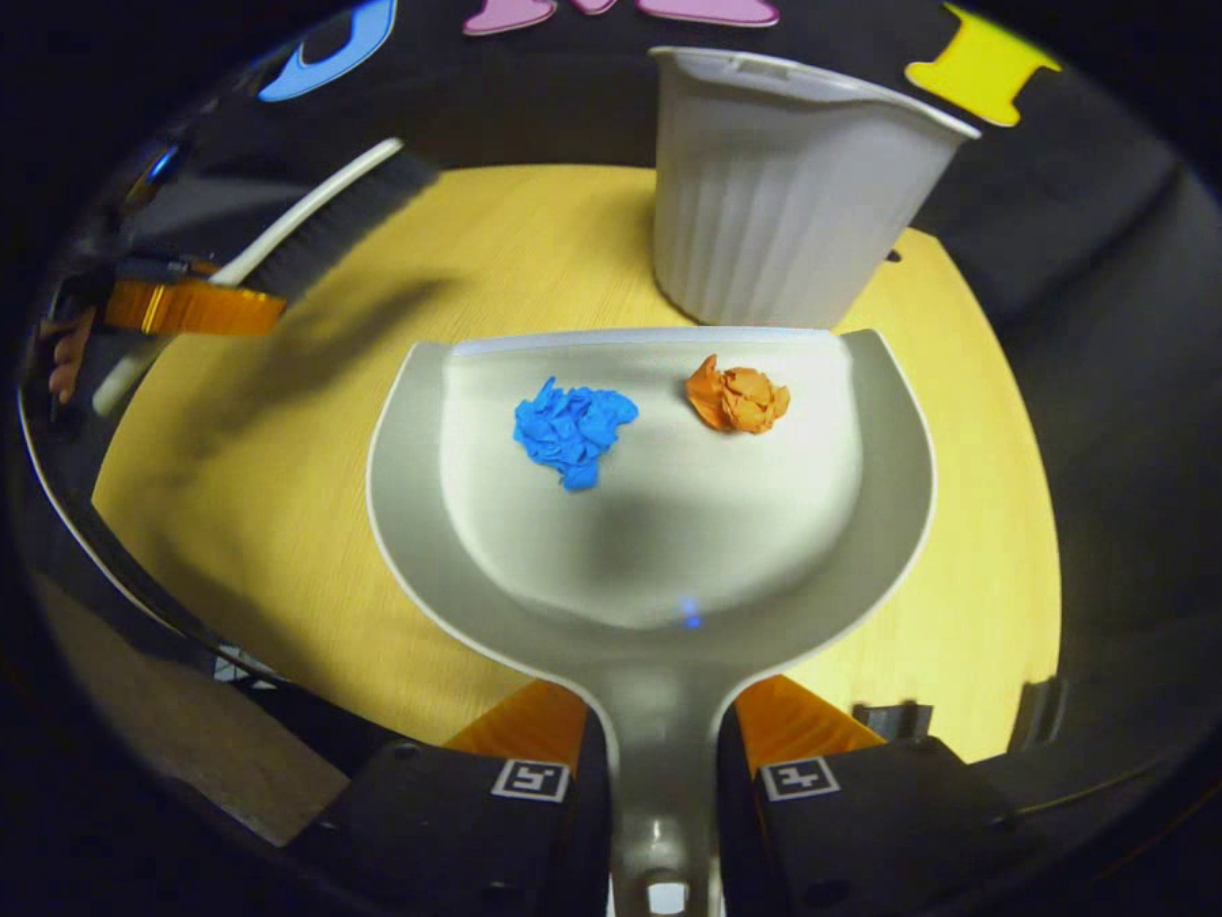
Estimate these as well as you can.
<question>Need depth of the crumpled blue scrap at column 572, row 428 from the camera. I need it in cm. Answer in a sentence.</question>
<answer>Relative to the camera, the crumpled blue scrap at column 572, row 428 sits at a depth of 17.7 cm.</answer>
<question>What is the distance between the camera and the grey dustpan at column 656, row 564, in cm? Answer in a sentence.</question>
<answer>The camera is separated from the grey dustpan at column 656, row 564 by 16.0 cm.</answer>
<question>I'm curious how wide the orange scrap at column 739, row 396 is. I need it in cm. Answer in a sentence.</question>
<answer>The real-world width of the orange scrap at column 739, row 396 is close to 4.1 cm.</answer>
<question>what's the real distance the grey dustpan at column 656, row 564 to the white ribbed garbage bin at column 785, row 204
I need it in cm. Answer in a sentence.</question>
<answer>The estimated distance from the white ribbed garbage bin at column 785, row 204 to the grey dustpan at column 656, row 564 is 21.6 cm.</answer>
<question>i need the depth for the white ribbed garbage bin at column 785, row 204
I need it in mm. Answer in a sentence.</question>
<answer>The estimated depth of the white ribbed garbage bin at column 785, row 204 from the camera is 189 mm.</answer>
